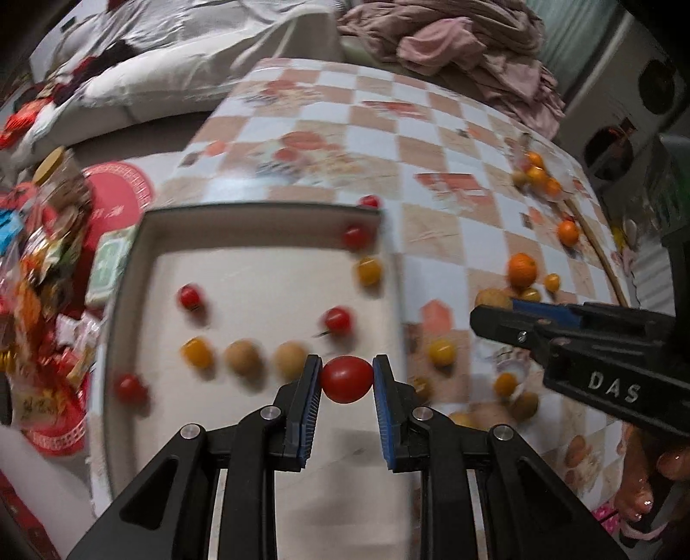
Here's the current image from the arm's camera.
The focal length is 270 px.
distance camera to the red fruit at [339, 322] ... 0.176 metres.
straight-line distance the red fruit at [339, 322] to the small orange fruit at [521, 265] ... 0.189 metres.
the red fruit at [339, 322] - width ... 0.021 metres.
front-most of the small orange fruit at [521, 265], the red tomato at [346, 376] ... The red tomato.
